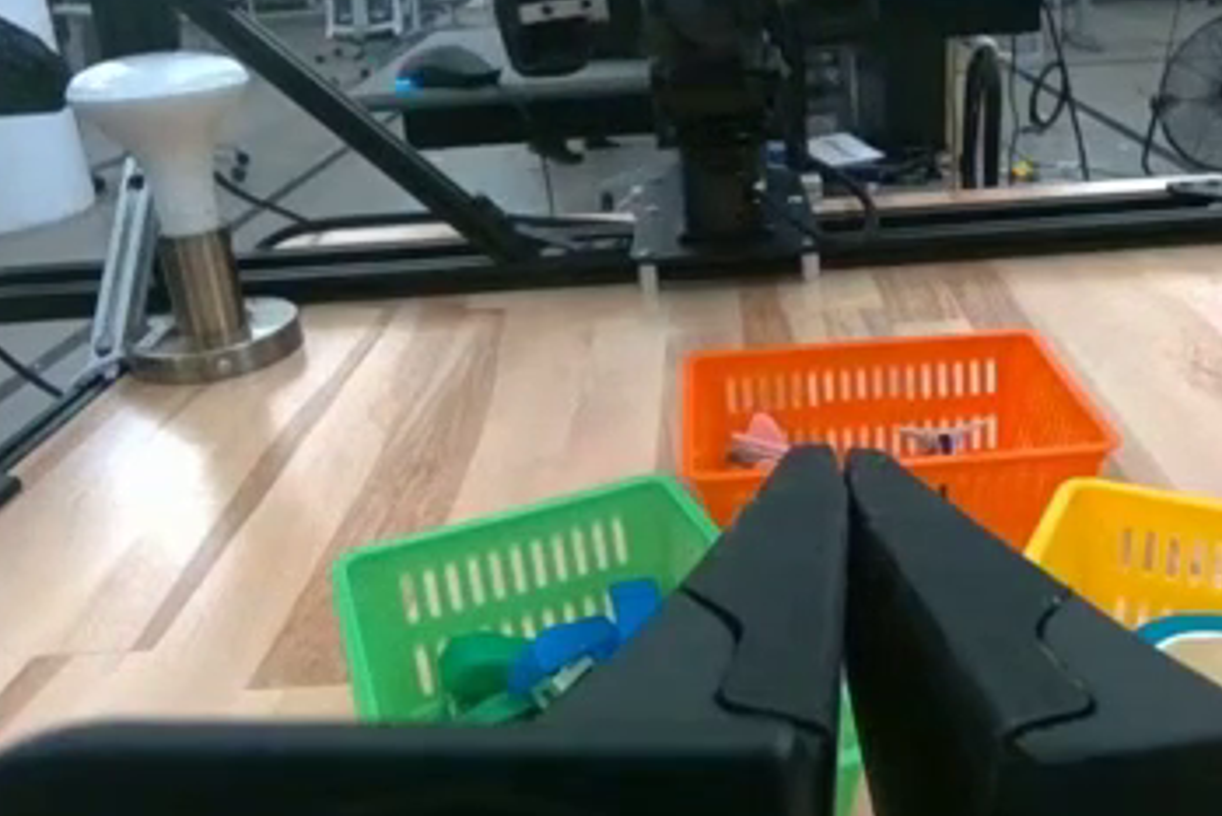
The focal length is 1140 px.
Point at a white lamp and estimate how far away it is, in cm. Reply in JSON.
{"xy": [159, 99], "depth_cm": 59.7}
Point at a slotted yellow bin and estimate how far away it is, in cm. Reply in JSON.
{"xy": [1164, 555], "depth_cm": 35.4}
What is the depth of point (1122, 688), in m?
0.061
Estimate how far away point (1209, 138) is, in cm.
341.9
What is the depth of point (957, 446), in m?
0.490
